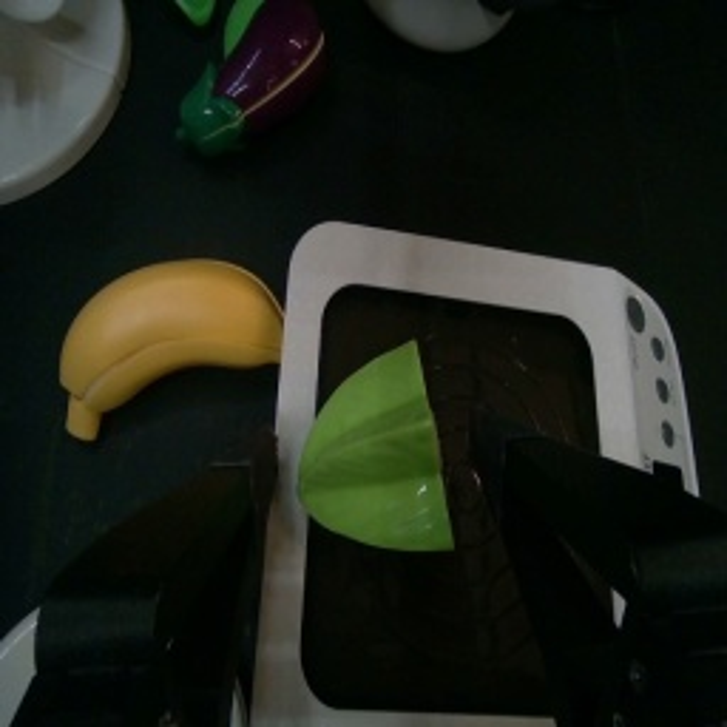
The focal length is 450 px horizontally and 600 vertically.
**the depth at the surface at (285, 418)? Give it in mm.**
The camera is 158 millimetres from the surface at (285, 418).

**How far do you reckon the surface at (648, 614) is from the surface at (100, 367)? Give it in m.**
Approximately 0.174 metres.

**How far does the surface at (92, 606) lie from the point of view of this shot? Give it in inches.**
2.8 inches or so.

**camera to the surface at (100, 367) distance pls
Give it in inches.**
It's about 6.5 inches away.

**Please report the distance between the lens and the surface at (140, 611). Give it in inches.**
Estimated at 2.7 inches.

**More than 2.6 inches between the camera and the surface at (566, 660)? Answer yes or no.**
yes

